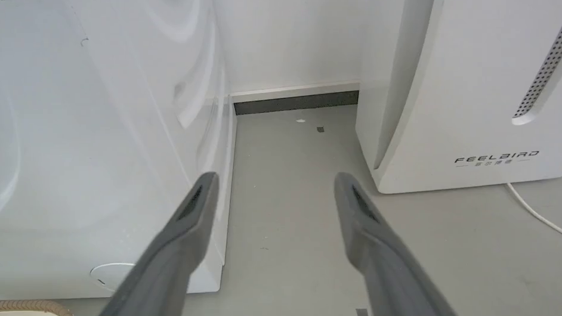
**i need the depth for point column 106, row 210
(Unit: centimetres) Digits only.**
29.8

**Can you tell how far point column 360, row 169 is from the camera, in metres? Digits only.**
0.665

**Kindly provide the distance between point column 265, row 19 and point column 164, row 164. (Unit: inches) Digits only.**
20.4

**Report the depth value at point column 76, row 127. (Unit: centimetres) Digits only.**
22.5

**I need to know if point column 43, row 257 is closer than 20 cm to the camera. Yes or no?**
no

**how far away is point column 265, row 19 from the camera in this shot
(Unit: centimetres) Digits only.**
68.2

